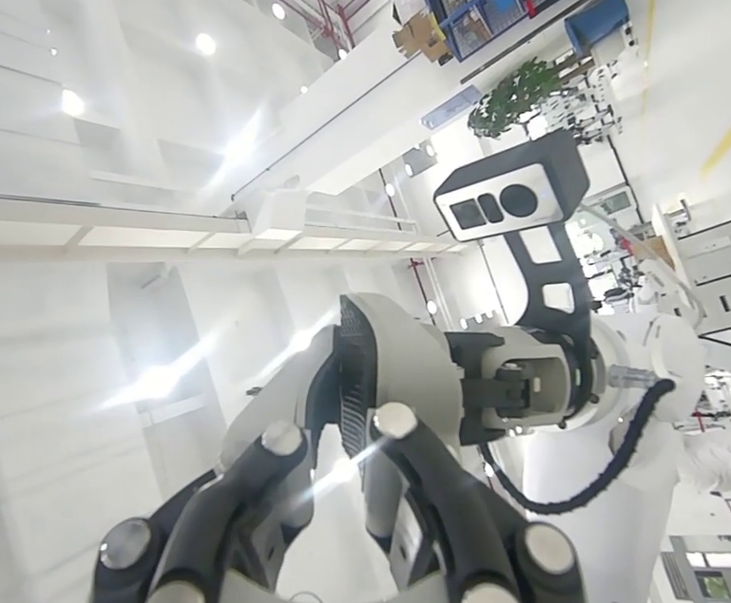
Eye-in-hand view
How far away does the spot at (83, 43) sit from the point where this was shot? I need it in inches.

171.6 in

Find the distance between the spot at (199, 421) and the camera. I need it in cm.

495.1 cm

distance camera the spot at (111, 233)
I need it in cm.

410.5 cm

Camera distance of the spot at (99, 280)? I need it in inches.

174.4 in

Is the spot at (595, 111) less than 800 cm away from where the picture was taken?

Yep

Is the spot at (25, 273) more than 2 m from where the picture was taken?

Yep

